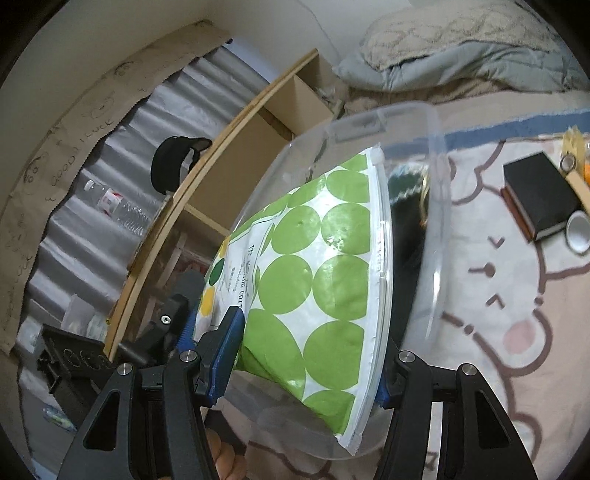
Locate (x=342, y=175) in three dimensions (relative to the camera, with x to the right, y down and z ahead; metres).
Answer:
(0.021, -0.035, 0.098)

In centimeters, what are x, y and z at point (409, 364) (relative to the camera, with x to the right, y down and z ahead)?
(4.0, 4.0, 6.8)

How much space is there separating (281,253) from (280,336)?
3.7 cm

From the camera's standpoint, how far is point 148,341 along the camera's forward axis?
0.087 metres

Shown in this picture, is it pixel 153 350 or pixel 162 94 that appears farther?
pixel 162 94

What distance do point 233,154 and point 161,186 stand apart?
36.6 centimetres

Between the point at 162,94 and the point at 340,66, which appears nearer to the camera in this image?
the point at 340,66

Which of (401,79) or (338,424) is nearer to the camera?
(338,424)

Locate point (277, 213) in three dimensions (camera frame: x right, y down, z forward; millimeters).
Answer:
(-11, -21, 121)

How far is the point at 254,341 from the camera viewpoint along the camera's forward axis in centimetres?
9.7

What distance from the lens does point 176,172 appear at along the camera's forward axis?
18.14 inches

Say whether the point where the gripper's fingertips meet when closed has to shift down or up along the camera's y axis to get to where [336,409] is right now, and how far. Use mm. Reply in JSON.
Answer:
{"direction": "down", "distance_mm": 21}

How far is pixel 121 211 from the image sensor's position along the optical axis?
415 millimetres

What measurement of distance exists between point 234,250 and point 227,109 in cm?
100.9

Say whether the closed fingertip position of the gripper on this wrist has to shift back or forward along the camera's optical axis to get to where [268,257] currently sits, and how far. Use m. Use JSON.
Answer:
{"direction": "back", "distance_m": 0.021}

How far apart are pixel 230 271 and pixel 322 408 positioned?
95mm

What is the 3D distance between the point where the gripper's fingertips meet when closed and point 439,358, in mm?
227

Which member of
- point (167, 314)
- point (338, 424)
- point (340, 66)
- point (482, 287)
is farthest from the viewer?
point (340, 66)

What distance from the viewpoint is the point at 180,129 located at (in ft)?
2.373

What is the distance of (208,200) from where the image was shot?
0.752 meters

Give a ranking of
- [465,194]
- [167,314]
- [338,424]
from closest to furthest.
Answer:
[338,424] → [167,314] → [465,194]

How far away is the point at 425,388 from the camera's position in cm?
5.4

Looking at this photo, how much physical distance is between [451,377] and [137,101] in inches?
42.17

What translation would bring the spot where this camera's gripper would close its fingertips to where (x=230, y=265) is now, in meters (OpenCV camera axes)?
(-0.044, -0.029, 0.011)

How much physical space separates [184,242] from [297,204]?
1.659ft

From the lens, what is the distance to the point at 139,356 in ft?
0.237

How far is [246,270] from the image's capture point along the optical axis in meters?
0.121
